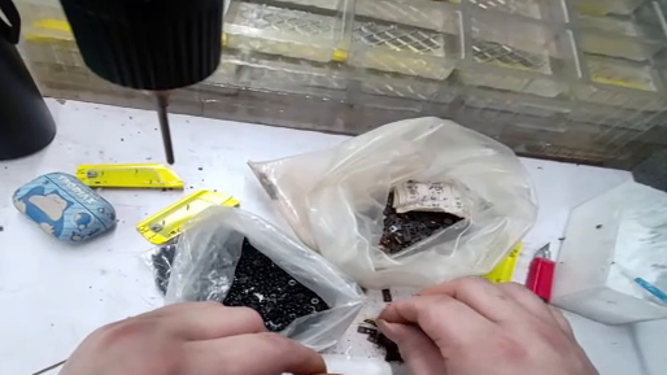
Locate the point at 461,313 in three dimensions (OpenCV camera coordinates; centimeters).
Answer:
(6.8, 8.5, 21.5)

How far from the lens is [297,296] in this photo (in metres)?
0.264

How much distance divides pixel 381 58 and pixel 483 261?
0.212 metres

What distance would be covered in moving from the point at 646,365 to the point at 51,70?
1.784 ft

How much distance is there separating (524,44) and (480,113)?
0.083m

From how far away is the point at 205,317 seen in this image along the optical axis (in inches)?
5.76

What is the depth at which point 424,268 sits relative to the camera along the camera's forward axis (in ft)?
0.901

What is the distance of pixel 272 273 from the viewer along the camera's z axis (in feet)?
0.897

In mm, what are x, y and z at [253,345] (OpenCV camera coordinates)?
(-28, 75, 135)

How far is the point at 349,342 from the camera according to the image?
0.258 metres

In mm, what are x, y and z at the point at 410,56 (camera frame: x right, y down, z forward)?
(52, -121, 384)

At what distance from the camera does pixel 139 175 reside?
0.306 metres

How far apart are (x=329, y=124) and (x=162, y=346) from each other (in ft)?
1.078

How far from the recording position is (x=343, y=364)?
243 mm

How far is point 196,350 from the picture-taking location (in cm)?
12.1

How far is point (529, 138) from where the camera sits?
432 millimetres
